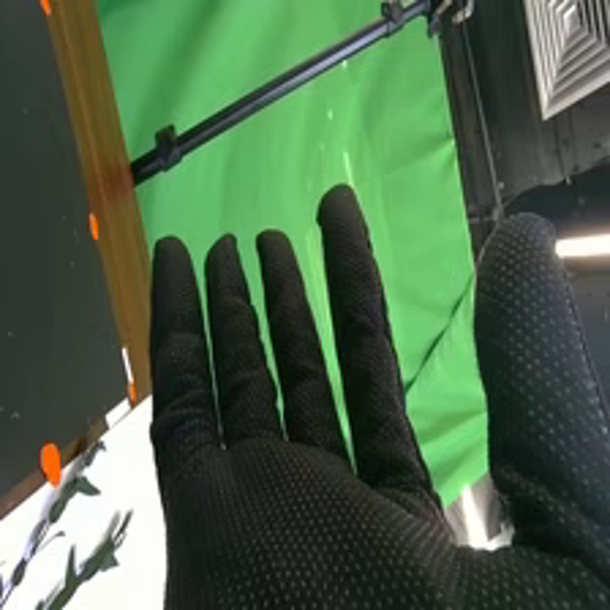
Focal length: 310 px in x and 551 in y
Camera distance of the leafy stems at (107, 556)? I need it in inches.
approximately 10.2 inches
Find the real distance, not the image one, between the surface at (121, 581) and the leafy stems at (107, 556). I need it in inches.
approximately 0.8 inches
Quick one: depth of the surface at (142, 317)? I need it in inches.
approximately 15.6 inches
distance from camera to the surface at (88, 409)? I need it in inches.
approximately 10.6 inches
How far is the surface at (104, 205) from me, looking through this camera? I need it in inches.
approximately 14.1 inches
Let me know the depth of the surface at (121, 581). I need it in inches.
approximately 10.5 inches
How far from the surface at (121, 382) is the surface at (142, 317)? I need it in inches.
approximately 3.3 inches
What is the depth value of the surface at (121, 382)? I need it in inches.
approximately 12.7 inches
